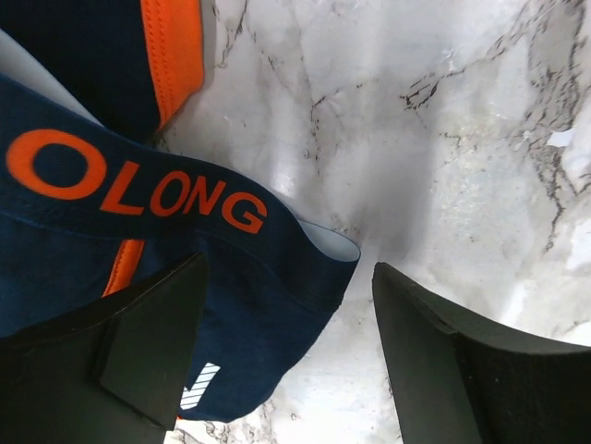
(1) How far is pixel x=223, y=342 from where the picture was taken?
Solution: 0.180m
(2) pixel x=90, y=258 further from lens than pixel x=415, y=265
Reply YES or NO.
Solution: NO
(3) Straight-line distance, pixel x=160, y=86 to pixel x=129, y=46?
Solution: 0.015m
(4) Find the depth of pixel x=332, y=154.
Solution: 0.142m
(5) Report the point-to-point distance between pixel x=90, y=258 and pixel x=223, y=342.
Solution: 0.088m
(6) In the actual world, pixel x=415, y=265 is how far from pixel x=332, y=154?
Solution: 0.060m
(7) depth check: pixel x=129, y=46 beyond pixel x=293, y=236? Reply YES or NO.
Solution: NO
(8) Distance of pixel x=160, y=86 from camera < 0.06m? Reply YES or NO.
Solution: NO
